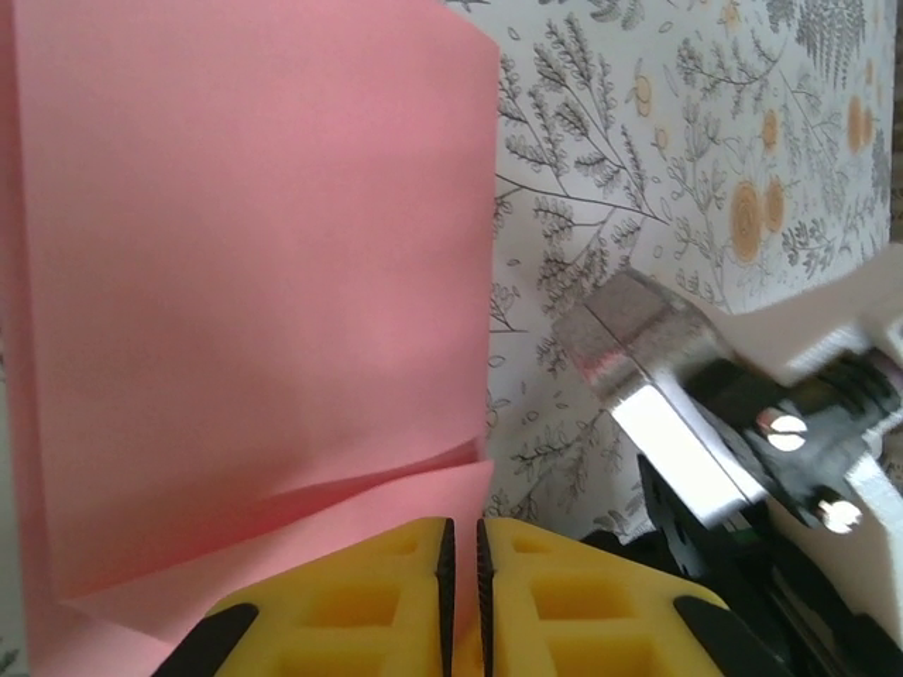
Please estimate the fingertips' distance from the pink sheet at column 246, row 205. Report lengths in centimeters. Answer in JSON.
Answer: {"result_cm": 7.2}
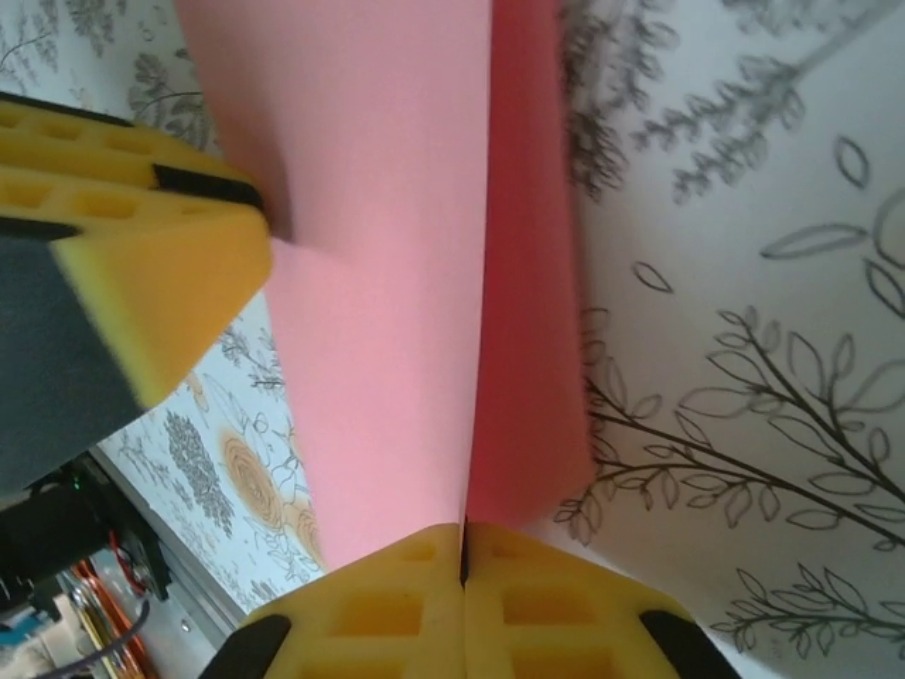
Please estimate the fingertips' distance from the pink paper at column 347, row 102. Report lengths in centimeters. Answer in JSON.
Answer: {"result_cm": 7.9}
